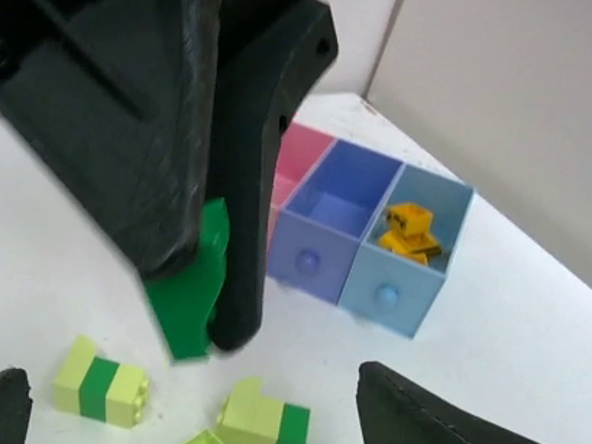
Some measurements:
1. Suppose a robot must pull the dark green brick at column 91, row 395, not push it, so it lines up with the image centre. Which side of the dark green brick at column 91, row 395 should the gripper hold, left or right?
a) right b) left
a
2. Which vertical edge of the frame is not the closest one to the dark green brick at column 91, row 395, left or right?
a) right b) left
a
